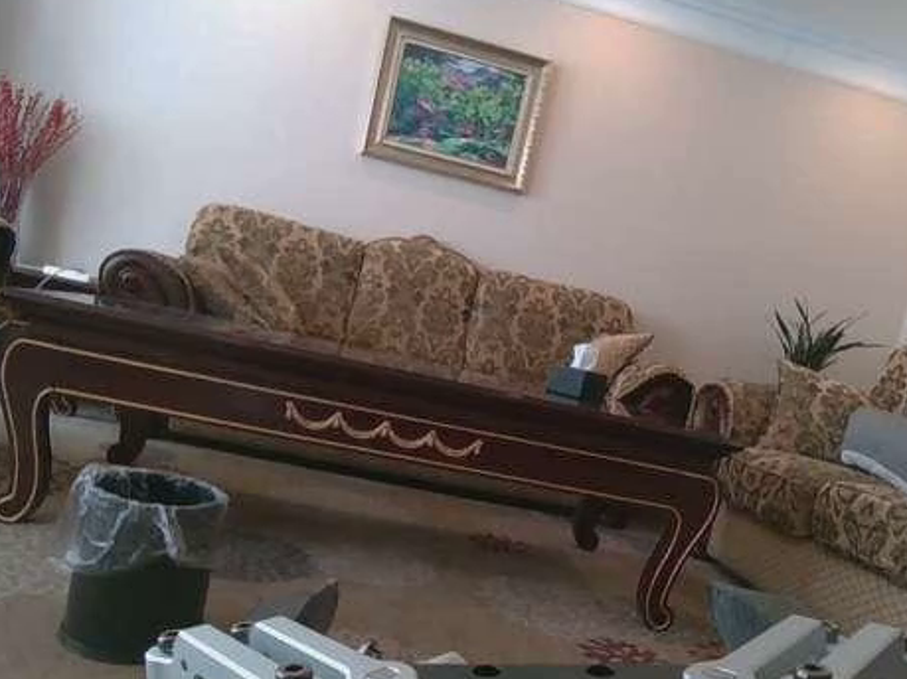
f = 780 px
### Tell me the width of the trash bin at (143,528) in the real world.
21.9 cm

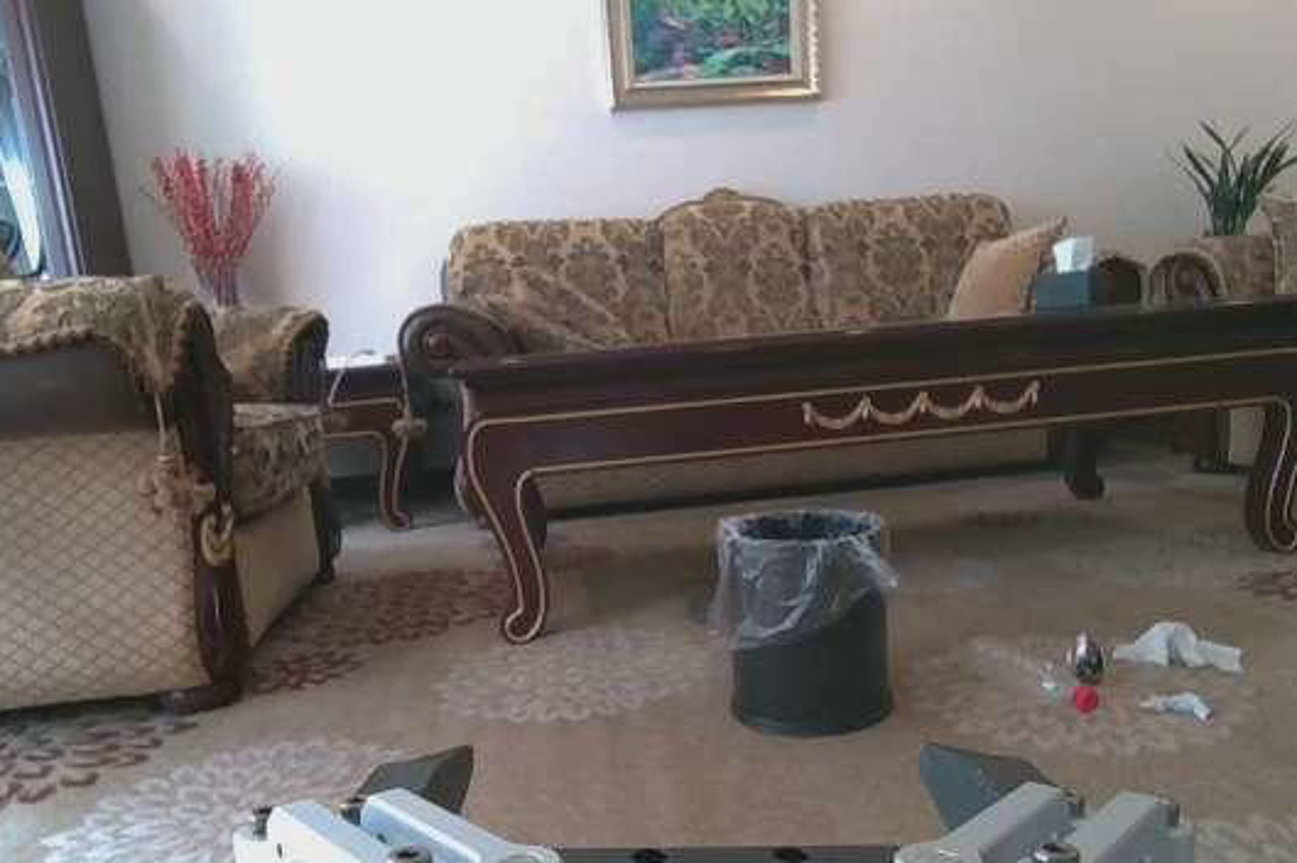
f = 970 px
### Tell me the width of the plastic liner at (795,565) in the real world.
21.4 cm

